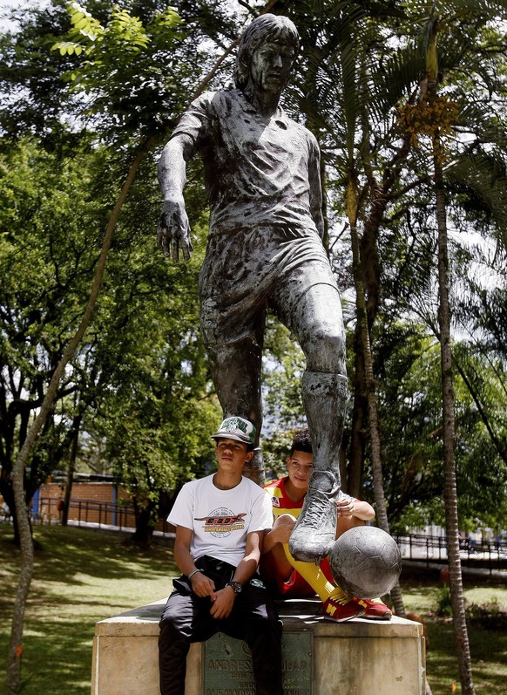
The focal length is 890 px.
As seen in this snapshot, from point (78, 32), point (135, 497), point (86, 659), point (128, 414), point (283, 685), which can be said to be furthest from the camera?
point (135, 497)

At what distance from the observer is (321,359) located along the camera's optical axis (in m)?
3.93

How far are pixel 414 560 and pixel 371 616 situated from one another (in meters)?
26.5

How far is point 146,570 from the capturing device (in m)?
27.6

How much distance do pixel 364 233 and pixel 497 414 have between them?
183 inches

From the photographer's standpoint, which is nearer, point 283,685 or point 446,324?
point 283,685

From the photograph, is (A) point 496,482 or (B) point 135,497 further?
(B) point 135,497

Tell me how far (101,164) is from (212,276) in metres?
11.2

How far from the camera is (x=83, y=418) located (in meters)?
22.8

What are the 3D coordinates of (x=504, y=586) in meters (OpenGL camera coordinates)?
(6.88, -6.54, -24.50)

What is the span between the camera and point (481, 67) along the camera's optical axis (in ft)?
39.4

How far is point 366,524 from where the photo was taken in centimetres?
434

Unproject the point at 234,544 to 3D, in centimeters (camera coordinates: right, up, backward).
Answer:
(-8, -84, -380)

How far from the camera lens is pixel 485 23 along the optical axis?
12.8m

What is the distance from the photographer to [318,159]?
16.2ft

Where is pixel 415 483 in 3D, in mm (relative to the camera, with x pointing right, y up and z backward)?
(3635, -3040, -20016)

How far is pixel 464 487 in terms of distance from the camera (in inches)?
712

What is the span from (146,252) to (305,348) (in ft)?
52.9

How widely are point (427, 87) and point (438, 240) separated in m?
2.00

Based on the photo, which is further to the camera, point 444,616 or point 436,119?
point 444,616

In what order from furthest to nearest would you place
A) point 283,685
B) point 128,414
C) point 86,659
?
1. point 128,414
2. point 86,659
3. point 283,685

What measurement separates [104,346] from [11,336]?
2.26 meters

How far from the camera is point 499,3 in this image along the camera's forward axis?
32.3 feet
